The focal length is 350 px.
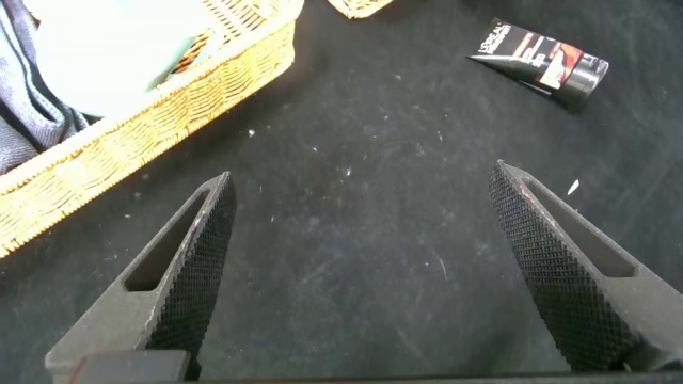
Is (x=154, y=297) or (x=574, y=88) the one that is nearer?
(x=154, y=297)

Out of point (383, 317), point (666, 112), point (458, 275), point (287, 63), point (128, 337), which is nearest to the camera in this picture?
point (128, 337)

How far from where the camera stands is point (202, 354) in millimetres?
239

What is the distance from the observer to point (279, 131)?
0.995ft

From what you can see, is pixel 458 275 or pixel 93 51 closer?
pixel 93 51

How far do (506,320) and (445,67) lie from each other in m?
0.25

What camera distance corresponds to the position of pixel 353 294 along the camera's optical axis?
0.885 ft

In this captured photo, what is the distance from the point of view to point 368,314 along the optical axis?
26.7cm

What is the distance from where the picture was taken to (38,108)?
0.22m

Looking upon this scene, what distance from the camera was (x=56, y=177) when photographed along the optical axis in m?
0.21

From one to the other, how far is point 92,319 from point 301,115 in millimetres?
263

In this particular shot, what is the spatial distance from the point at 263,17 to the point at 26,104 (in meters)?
0.19

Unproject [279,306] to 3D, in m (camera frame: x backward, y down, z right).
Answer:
(-0.258, 0.087, -0.042)

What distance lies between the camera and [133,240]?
255 mm

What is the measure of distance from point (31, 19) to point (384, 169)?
0.978 feet

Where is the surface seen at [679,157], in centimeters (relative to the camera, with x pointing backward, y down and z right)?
(-37.9, -3.7, 38.2)

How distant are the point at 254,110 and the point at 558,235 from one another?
0.877 feet

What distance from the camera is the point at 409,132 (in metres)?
0.33

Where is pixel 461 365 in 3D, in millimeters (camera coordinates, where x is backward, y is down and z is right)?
(-264, 135, 98)

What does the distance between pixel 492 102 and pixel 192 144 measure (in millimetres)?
293

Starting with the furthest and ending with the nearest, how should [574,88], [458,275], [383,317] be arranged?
1. [574,88]
2. [458,275]
3. [383,317]

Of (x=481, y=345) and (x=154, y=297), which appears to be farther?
(x=481, y=345)

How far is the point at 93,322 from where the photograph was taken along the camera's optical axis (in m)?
0.07
